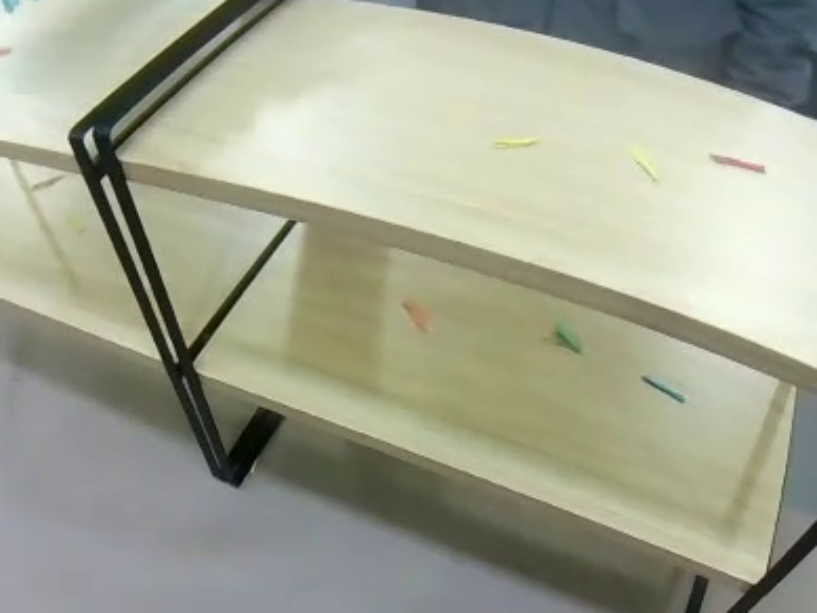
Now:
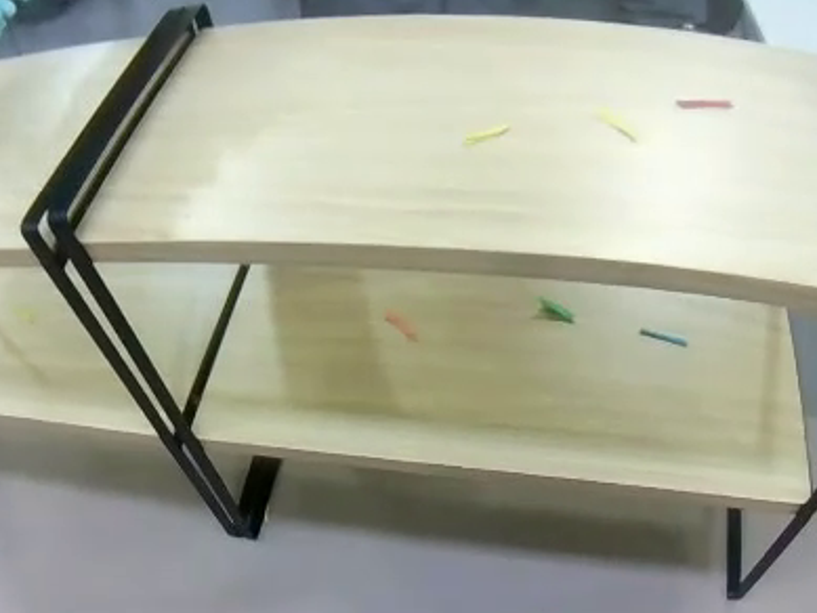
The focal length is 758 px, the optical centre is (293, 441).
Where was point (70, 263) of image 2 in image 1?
[107, 177]
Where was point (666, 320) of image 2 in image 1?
[671, 373]
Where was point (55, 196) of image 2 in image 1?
[105, 113]
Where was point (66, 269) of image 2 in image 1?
[102, 182]
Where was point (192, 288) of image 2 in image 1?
[231, 233]
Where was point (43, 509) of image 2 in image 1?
[51, 410]
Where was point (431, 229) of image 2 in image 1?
[429, 217]
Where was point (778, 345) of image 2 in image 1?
[776, 426]
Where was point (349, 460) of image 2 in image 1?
[329, 427]
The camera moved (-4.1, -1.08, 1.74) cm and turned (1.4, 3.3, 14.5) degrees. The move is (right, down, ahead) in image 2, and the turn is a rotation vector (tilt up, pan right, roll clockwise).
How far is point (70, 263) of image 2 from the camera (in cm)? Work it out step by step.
In image 1: (107, 177)
Lens distortion: too large to triangulate
Estimated depth ≈ 35.7 cm
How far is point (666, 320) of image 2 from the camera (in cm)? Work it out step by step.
In image 1: (671, 373)
Lens distortion: too large to triangulate
Estimated depth ≈ 46.3 cm
